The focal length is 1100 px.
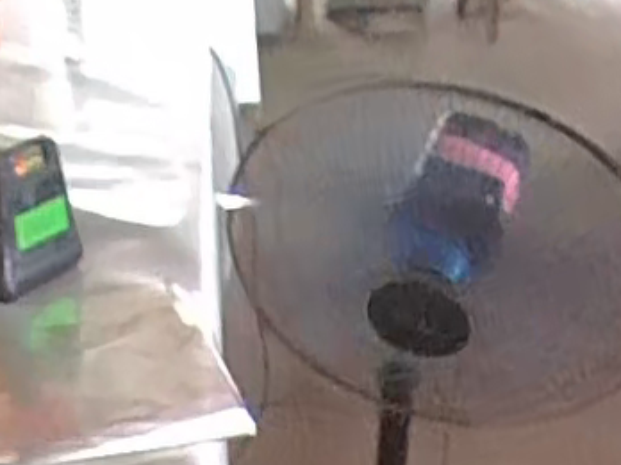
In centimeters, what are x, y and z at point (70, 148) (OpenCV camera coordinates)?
(-19.9, -7.0, 90.1)

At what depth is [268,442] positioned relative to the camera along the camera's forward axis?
4.565 ft

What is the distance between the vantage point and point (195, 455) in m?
0.519

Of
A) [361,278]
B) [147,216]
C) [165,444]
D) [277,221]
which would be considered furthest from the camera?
[361,278]

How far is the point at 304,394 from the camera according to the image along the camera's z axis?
4.362 ft

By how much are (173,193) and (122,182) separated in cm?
4.8

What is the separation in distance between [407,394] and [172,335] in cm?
55.4

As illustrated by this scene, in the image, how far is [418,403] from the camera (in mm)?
1146

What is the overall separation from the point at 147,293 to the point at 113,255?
58 mm

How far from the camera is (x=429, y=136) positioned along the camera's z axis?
1043 mm

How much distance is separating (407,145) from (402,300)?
0.493ft

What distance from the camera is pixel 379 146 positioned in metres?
0.986

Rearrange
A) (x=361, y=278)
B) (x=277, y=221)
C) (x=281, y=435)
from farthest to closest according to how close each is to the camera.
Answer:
(x=281, y=435)
(x=361, y=278)
(x=277, y=221)

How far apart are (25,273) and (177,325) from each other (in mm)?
113

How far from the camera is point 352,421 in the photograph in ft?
4.582

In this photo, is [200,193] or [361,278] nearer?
[200,193]

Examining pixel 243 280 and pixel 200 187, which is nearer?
pixel 200 187

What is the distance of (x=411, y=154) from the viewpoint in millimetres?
1044

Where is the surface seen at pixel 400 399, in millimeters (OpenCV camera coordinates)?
(92, 172, 1133)

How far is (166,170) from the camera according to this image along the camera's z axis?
0.837m

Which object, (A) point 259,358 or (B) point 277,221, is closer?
(B) point 277,221

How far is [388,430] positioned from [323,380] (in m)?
0.169

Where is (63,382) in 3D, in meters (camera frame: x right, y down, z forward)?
(-0.142, 0.086, 0.619)
